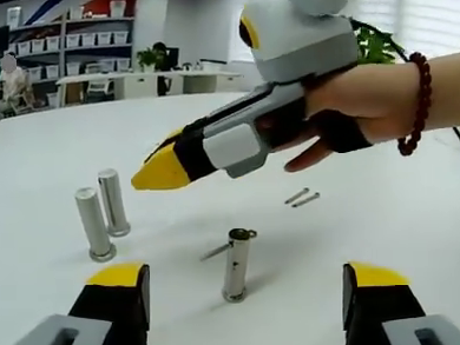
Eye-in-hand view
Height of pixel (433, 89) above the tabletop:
16.6 centimetres
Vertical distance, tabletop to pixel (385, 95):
15.4 centimetres
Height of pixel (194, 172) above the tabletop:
8.7 centimetres
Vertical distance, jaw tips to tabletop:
6.4 centimetres
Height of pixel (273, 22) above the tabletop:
18.8 centimetres
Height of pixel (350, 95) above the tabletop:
14.9 centimetres
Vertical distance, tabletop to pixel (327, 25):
19.1 centimetres
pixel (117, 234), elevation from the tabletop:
0.0 centimetres
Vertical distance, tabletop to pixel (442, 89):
16.8 centimetres
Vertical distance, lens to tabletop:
16.1 centimetres
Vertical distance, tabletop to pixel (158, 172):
8.4 centimetres
